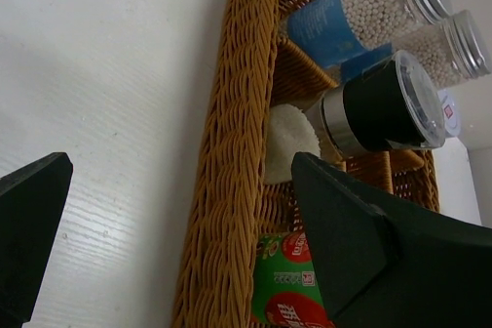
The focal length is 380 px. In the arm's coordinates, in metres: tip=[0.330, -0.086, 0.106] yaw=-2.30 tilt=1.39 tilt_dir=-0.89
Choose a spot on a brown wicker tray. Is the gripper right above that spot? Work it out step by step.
Brown wicker tray: at (264, 71)
Spot straight below the gripper: (72, 201)
Gap right in the picture ≈ 0.094 m
Gap up in the picture ≈ 0.092 m
Picture right, in the arm's axes = (cos(yaw), sin(yaw)) = (cos(-2.30), sin(-2.30)) = (-0.666, -0.746)
Picture up, in the arm's axes = (-sin(yaw), cos(yaw)) = (0.746, -0.666)
Move = gap right · picture right + gap up · picture up = 0.094 · (-0.666, -0.746) + 0.092 · (0.746, -0.666) = (0.006, -0.131) m
Goal = tip + move = (0.330, -0.086) + (0.006, -0.131) = (0.336, -0.217) m
Distance to move = √(0.006² + (-0.131)²) = 0.131 m
Lined up (within 0.02 m)? 0.131 ≥ 0.02, so no
